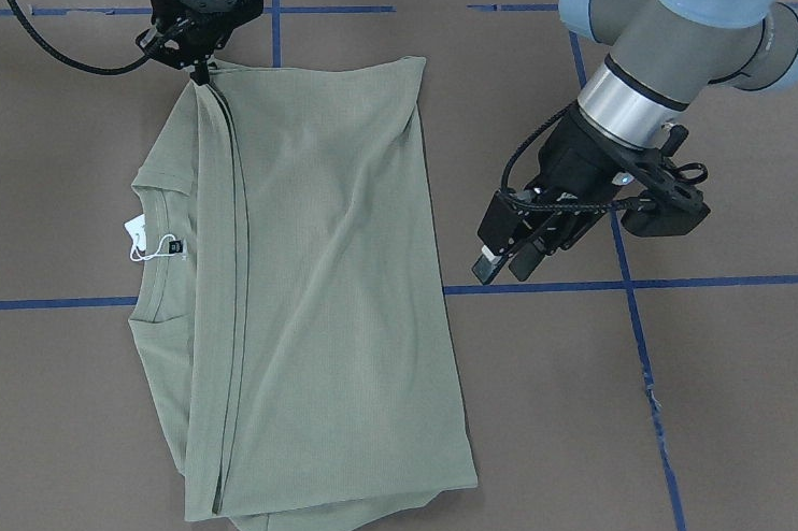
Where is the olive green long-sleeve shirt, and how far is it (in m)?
(291, 320), 0.806 m
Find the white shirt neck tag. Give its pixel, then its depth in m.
(136, 229), 0.852 m
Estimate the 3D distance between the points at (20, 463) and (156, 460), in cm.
13.6
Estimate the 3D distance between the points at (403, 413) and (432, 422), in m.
0.032
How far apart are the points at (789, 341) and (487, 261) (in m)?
0.424
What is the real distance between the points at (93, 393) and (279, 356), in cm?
19.9
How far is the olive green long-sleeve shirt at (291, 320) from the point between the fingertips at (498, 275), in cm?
23.1
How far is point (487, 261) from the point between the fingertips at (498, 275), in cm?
4.4
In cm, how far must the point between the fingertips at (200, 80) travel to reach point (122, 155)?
13.1
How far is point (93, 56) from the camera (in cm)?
96.1
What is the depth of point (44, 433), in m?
0.761
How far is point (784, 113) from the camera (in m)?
0.969
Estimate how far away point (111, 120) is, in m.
0.919
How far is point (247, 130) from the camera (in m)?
0.907
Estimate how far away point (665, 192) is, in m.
0.558
